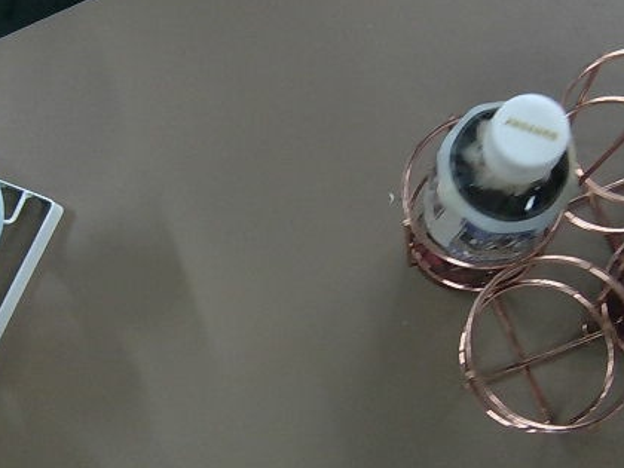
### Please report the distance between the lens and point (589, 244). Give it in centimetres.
About 45.0 cm.

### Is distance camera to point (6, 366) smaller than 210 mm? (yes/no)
No

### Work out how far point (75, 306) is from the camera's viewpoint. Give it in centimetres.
Looks like 50.4 cm.

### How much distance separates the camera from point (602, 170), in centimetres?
Looks like 46.3 cm.

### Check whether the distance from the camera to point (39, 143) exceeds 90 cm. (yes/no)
No

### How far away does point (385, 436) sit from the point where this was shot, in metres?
Roughly 0.440 m from the viewpoint.

